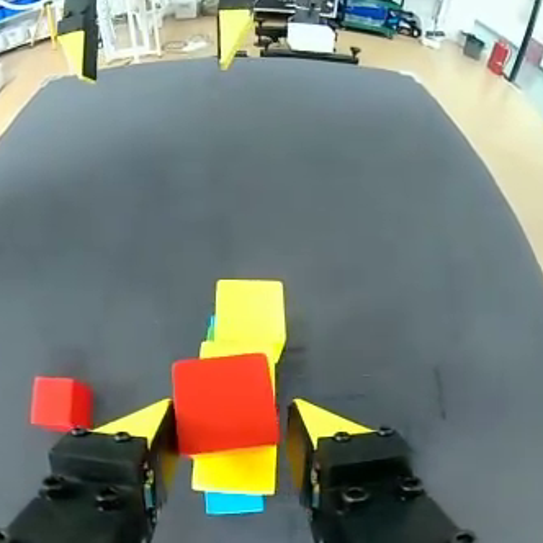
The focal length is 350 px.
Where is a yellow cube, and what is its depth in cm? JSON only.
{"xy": [251, 306], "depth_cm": 14.8}
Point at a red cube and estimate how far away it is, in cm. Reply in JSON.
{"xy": [224, 406], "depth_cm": 9.7}
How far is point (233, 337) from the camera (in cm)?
14.1
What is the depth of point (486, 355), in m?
0.223
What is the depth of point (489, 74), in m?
2.584
